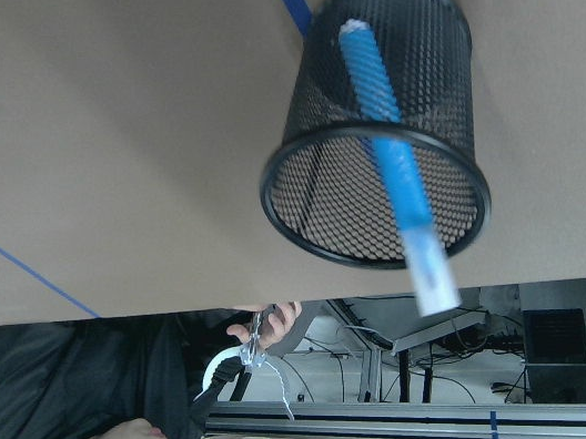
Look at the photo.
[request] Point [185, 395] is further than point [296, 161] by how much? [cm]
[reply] 79.9
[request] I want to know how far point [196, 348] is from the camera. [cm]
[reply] 108.0
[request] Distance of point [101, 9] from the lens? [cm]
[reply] 26.5
